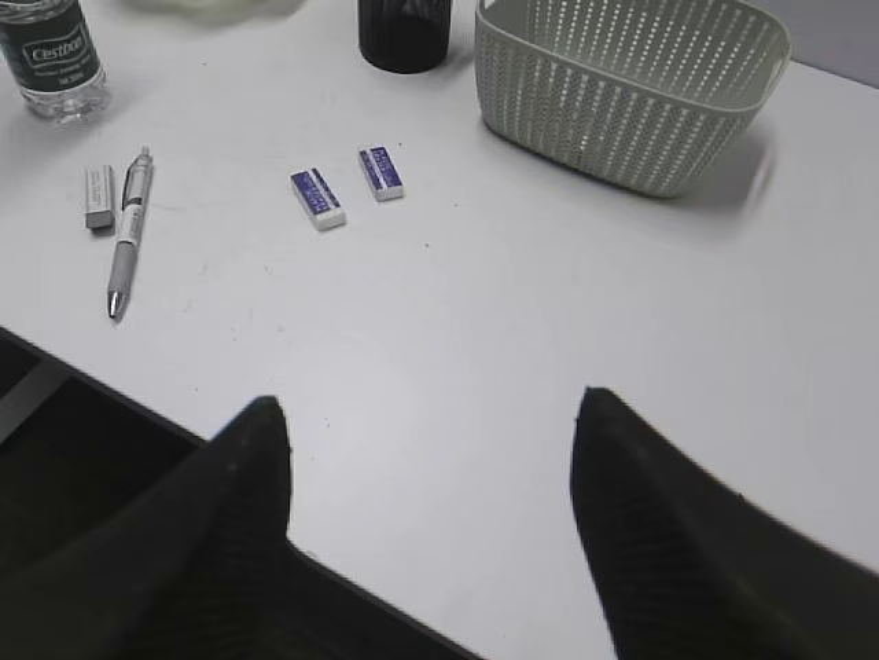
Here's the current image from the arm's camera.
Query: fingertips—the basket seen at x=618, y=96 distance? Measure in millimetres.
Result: About 368 mm.
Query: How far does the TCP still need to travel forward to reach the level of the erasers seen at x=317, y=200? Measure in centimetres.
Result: About 34.2 cm.
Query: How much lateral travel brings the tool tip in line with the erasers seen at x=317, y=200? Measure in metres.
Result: Left 0.072 m.
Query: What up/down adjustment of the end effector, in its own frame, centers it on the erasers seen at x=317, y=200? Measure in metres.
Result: Down 0.050 m.
